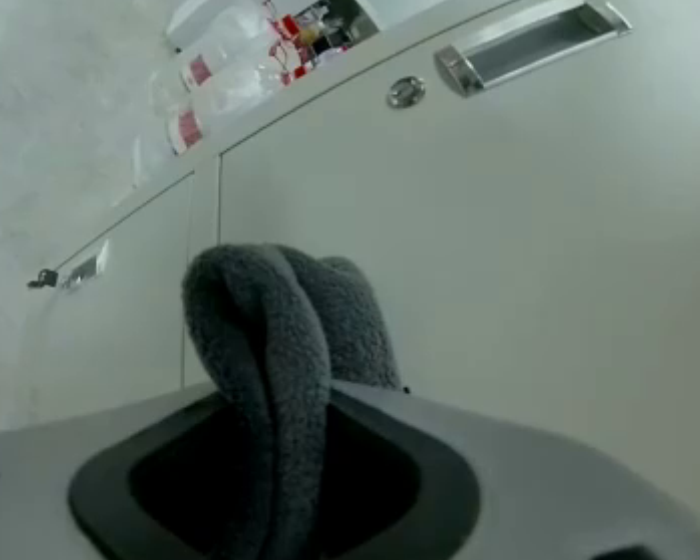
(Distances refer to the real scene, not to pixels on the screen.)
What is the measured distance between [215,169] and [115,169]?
0.630 m

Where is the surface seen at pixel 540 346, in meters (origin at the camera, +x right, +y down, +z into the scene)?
(0.069, 0.025, 0.106)

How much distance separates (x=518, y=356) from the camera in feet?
0.357

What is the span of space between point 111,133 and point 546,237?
0.901 meters

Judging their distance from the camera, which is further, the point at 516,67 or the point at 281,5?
the point at 281,5

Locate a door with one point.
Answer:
(596,229)

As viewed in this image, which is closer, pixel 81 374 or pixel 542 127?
pixel 542 127

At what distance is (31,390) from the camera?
0.273m

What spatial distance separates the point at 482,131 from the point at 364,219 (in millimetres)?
70

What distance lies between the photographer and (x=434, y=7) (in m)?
0.153

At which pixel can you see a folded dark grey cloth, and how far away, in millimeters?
(269,350), 93 millimeters

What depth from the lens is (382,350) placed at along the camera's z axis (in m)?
0.128

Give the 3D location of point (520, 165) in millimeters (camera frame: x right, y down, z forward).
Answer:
(75, -46, 121)

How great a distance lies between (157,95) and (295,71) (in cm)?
50.8

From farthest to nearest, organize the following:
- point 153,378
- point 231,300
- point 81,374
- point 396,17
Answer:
1. point 396,17
2. point 81,374
3. point 153,378
4. point 231,300

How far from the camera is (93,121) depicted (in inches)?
20.36

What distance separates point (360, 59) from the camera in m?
0.168

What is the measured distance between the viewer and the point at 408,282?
0.130m

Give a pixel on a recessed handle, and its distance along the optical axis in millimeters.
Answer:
(530, 43), 126 millimeters

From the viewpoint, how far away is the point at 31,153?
1.207ft
